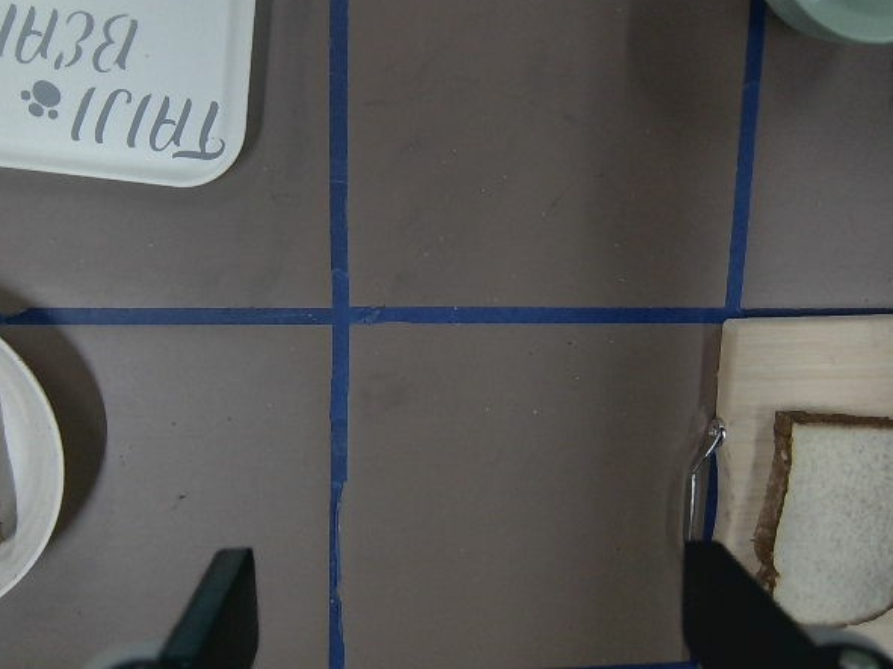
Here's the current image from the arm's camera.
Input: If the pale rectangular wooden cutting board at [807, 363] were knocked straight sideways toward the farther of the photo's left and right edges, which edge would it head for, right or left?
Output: Left
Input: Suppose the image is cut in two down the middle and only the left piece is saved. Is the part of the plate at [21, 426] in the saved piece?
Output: Yes
